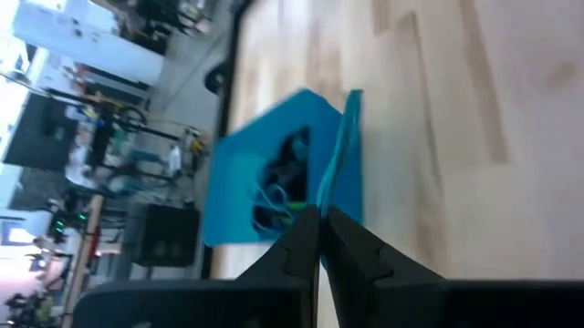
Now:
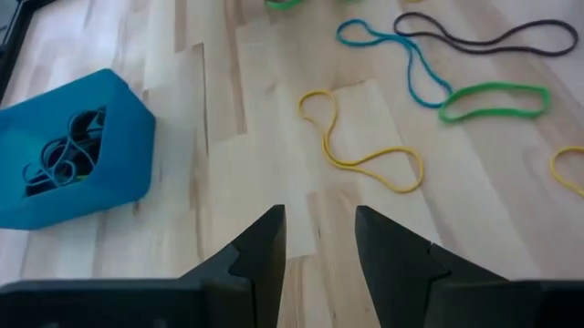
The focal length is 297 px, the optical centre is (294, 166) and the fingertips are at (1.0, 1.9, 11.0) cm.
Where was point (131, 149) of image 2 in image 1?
[340, 185]
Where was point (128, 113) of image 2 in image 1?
[332, 136]
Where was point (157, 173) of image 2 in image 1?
[370, 207]
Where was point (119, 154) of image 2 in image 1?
[327, 198]
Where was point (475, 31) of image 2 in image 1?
out of view
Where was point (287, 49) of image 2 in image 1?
out of view
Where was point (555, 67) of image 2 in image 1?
out of view
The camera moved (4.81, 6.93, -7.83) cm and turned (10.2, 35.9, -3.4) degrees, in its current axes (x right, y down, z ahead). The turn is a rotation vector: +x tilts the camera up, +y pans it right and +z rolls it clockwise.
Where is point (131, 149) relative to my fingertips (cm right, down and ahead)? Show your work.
In image 1: (340, 185)
Lens distortion: small
With the camera's turn undone = (340, 185) rotated by (-10.2, -35.9, 3.4) degrees = (137, 243)
Parallax in y = 243 - 149 = 94 px
Pixels from centre = 243 - 166 = 77 px
Depth = (focal length · move down - pixels from centre · move ahead) / parallax = (297 · 6.93 - 77 · (-7.83)) / 94 = (2058.21 - (-602.91)) / 94 = 2661.12 / 94 = 28.3 cm
Right of the camera ≈ -15.7 cm
Down from the camera ≈ -1.6 cm
From the fingertips = (right, down, depth) - fingertips = (-15.7, -1.6, 28.3) - (1.0, 1.9, 11.0) = (-16.7, -3.5, 17.3) cm
Between the fingers? no
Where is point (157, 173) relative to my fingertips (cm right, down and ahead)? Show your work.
In image 1: (370, 207)
Lens distortion: small
With the camera's turn undone = (370, 207) rotated by (-10.2, -35.9, 3.4) degrees = (171, 267)
Parallax in y = 267 - 173 = 94 px
Pixels from centre = 267 - 166 = 101 px
Depth = (focal length · move down - pixels from centre · move ahead) / parallax = (297 · 6.93 - 101 · (-7.83)) / 94 = (2058.21 - (-790.83)) / 94 = 2849.04 / 94 = 30.3 cm
Right of the camera = (x - centre x) · depth / focal length = (157 - 294) · 30.3 / 297 = -14.0 cm
Down from the camera = (y - centre y) · depth / focal length = (173 - 166) · 30.3 / 297 = 0.7 cm
From the fingertips = (right, down, depth) - fingertips = (-14.0, 0.7, 30.3) - (1.0, 1.9, 11.0) = (-15.0, -1.2, 19.3) cm
Between the fingers? no
